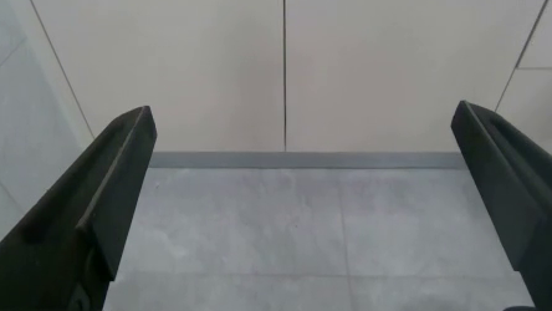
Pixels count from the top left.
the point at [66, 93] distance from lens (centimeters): 79.5
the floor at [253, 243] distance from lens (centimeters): 90.2
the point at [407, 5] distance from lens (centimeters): 63.7
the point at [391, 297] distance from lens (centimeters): 80.0
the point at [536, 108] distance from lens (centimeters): 79.3
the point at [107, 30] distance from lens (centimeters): 68.5
